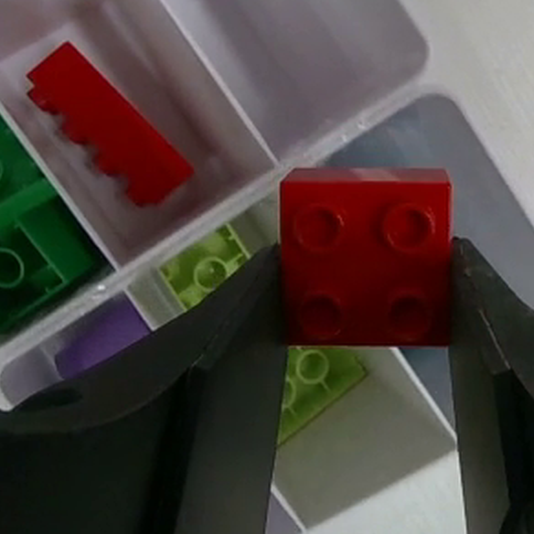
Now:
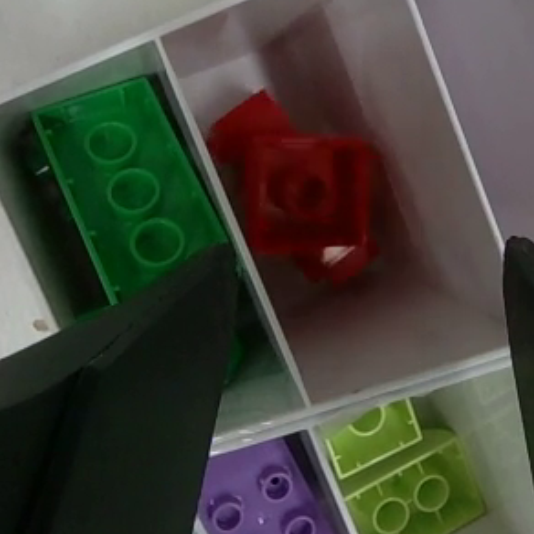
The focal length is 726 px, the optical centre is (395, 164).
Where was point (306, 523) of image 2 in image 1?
hidden
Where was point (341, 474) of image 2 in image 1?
hidden
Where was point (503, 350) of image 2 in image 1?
[257, 183]
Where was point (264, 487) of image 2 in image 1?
hidden
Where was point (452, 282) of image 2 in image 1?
[244, 158]
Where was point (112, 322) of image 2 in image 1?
on the gripper
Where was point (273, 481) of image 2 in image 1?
hidden
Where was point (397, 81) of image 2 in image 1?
out of view
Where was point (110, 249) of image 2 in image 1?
out of view
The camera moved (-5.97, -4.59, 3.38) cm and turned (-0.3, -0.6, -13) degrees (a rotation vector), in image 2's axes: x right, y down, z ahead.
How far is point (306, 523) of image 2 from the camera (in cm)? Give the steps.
Same point in image 1: hidden, so can't triangulate
Estimated depth ≈ 22.0 cm
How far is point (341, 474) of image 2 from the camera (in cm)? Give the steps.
Same point in image 1: hidden, so can't triangulate
Estimated depth ≈ 23.9 cm
